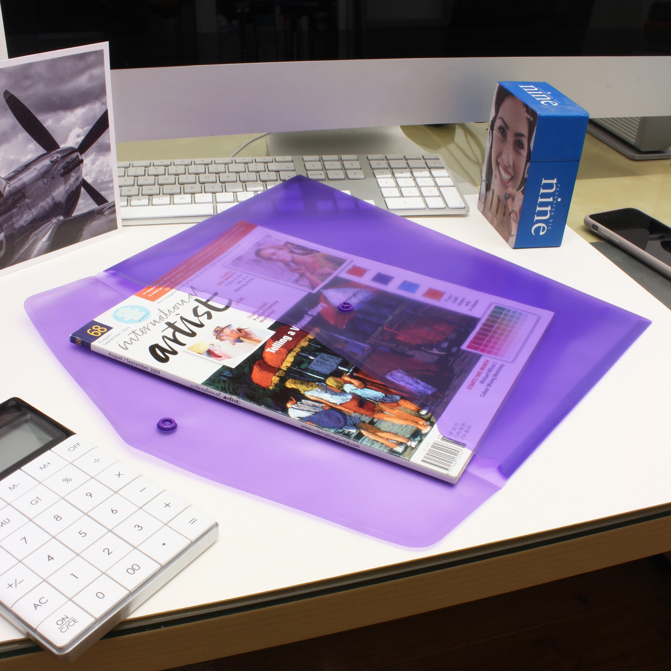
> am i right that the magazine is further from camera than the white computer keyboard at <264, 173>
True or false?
False.
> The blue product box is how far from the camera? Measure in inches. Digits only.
24.4
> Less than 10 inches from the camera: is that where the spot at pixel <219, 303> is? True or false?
False.
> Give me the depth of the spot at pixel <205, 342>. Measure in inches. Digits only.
20.7
